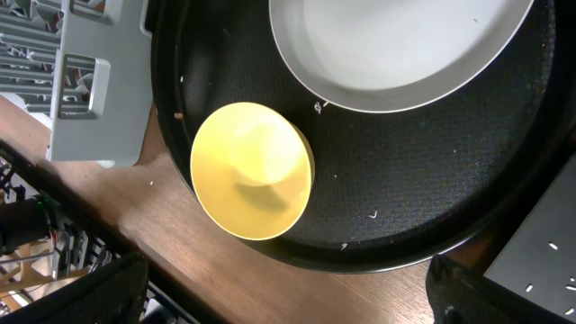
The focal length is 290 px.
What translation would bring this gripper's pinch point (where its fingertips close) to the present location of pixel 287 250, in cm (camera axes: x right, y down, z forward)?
(0.3, 5.5, 19.9)

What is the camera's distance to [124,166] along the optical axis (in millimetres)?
371

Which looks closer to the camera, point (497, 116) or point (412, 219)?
point (497, 116)

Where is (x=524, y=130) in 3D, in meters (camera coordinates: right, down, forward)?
(0.172, -0.022, 0.209)

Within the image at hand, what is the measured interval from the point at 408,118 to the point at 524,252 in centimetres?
13.4

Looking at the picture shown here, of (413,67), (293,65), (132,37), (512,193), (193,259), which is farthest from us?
(193,259)

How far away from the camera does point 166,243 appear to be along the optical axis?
0.38 m

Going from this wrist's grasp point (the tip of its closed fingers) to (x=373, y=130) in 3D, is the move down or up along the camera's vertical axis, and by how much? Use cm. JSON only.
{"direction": "up", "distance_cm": 6.2}

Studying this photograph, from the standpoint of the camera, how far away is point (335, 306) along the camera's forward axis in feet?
0.96

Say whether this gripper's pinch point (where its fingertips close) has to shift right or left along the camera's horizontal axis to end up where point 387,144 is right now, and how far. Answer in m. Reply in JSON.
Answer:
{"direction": "right", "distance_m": 0.087}

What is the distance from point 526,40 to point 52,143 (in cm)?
40.4

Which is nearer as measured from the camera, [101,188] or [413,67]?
[413,67]

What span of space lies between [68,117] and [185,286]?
241 millimetres

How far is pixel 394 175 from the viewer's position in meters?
0.25

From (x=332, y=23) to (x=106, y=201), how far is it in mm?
385

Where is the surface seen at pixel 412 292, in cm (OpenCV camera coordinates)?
(11.5, 11.8, 26.1)

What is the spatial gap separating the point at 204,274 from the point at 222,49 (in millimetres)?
265

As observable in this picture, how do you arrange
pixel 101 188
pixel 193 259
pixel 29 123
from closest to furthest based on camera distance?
pixel 193 259 → pixel 101 188 → pixel 29 123

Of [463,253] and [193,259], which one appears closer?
[463,253]

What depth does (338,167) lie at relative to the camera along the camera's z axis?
269 mm

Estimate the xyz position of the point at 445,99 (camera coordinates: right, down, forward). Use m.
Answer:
(0.126, -0.048, 0.227)

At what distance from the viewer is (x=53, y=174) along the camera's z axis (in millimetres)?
461

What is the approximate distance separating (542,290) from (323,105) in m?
0.22

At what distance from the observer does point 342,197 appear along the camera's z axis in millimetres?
272

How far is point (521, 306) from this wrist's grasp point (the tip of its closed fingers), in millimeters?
61

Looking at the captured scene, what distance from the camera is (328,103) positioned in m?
0.27

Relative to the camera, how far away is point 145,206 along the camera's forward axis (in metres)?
0.39
